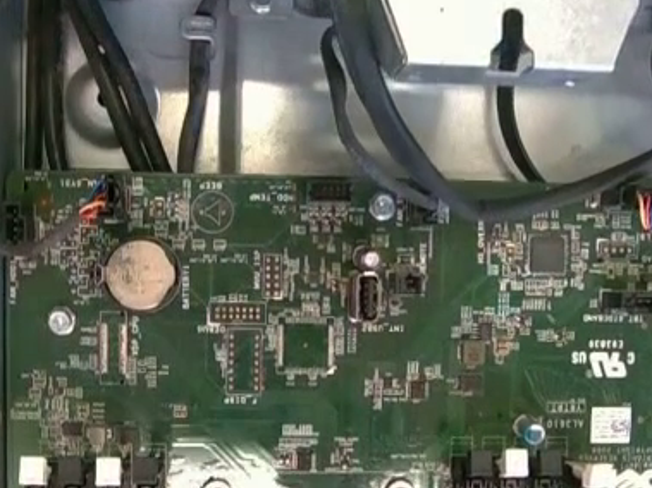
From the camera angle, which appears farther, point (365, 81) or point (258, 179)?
point (258, 179)

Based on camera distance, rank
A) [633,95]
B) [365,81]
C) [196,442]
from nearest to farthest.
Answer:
1. [365,81]
2. [196,442]
3. [633,95]

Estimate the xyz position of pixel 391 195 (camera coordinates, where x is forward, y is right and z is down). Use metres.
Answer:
(0.209, 0.020, -0.014)

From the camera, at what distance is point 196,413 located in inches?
7.86

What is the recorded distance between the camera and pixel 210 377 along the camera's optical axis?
0.20 meters

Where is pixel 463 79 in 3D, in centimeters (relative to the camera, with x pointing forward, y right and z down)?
(13.7, 2.7, -3.2)

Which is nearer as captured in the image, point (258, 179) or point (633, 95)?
point (258, 179)

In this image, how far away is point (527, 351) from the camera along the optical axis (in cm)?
21.1

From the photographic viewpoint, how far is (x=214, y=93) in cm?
21.9

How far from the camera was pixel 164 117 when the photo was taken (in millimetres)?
218

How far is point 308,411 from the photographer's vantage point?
20.3 centimetres

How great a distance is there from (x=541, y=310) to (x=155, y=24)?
15.0 cm

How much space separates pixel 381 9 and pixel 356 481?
0.14 meters

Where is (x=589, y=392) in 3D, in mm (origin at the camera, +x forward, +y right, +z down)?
(213, 82, 46)

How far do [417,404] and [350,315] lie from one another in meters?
0.04

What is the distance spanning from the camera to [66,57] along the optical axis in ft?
0.70

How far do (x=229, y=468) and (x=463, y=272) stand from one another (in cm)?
9.2

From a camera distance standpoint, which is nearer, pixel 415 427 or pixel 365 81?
pixel 365 81

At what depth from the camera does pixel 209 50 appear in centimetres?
21.9

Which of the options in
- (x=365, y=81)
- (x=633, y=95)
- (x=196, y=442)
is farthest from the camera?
(x=633, y=95)

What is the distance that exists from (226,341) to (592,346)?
0.11m

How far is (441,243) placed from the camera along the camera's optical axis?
8.26 inches
